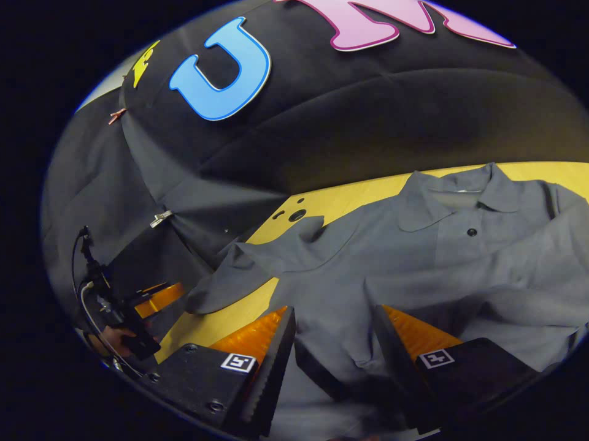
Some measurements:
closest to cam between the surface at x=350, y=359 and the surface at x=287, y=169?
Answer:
the surface at x=350, y=359
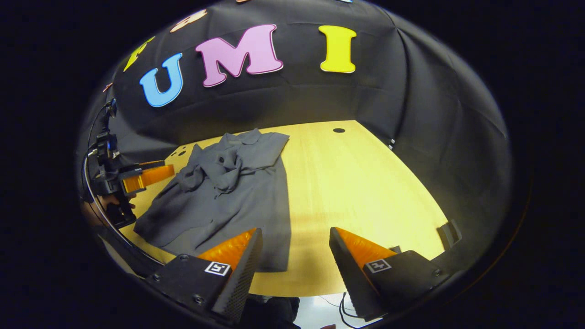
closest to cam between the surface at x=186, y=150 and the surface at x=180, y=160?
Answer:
the surface at x=180, y=160
